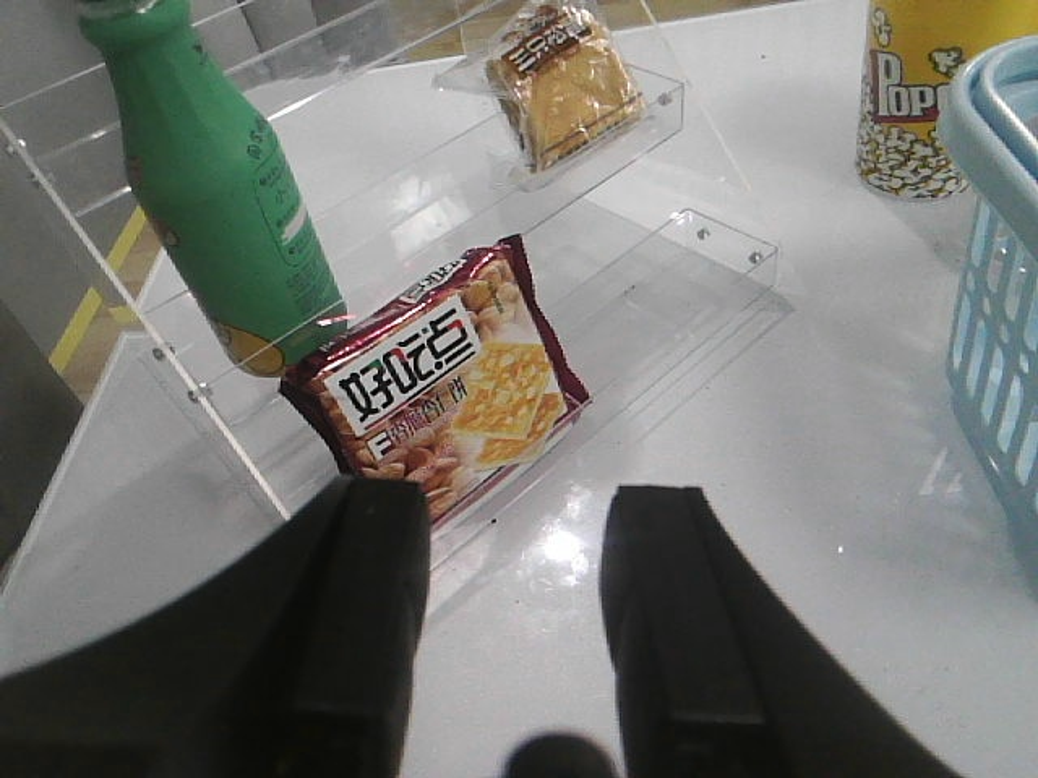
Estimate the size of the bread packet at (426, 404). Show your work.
True size ≈ 13.6 cm
Edge pixels: (339, 464), (547, 321)
Size in the image = √((547 − 339)² + (464 − 321)²) = 252 px
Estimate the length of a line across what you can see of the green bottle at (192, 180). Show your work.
True size ≈ 6.4 cm
Edge pixels: (141, 206), (276, 139)
Size in the image = √((276 − 141)² + (206 − 139)²) = 151 px
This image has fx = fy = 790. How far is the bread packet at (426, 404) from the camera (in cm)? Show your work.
Distance = focal length × true size ÷ size in the image = 790 × 13.6 ÷ 252 = 42.6 cm
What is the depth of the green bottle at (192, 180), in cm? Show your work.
Distance = focal length × true size ÷ size in the image = 790 × 6.4 ÷ 151 = 33.5 cm
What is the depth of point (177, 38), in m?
0.31
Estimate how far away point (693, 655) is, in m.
0.08
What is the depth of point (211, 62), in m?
0.33
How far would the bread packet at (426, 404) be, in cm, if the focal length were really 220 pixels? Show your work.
Distance = focal length × true size ÷ size in the image = 220 × 13.6 ÷ 252 = 11.9 cm
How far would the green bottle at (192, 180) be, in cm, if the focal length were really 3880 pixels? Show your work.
Distance = focal length × true size ÷ size in the image = 3880 × 6.4 ÷ 151 = 164.5 cm
